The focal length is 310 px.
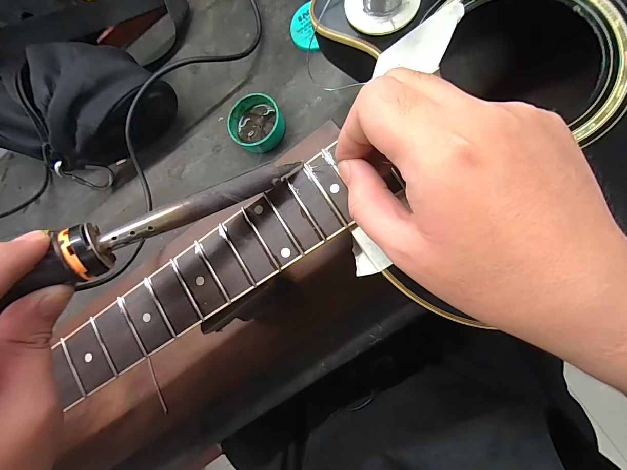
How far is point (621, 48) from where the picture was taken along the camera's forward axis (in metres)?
0.199

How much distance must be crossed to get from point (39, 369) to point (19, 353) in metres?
0.012

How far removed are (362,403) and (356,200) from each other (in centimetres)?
32.8

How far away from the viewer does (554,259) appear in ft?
0.392

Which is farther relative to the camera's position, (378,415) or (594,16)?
(378,415)

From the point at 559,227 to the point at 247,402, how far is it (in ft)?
1.072

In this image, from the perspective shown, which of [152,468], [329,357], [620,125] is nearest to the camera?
[620,125]

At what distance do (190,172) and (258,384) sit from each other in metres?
0.261

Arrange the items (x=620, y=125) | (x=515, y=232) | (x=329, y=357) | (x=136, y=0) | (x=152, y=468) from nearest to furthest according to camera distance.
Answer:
(x=515, y=232), (x=620, y=125), (x=329, y=357), (x=152, y=468), (x=136, y=0)

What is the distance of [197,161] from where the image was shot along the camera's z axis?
39.2cm

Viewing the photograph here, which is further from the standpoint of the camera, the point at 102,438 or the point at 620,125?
the point at 102,438

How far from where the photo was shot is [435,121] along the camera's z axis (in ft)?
0.406

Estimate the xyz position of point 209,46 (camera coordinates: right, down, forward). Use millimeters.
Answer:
(-135, -243, 407)

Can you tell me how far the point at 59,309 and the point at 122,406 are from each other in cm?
24.1

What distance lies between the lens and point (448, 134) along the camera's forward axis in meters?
0.120

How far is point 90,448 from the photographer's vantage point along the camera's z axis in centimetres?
34.9

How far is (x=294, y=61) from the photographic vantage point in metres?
0.377

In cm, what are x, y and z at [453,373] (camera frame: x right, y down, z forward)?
(16.9, 16.7, 37.7)

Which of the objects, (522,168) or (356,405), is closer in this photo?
(522,168)

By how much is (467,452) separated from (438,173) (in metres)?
0.233

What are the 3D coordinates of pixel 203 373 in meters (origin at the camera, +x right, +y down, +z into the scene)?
(-0.116, 0.146, 0.331)

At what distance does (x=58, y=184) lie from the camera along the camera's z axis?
1.435 feet

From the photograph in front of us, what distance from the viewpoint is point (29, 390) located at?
0.148 meters
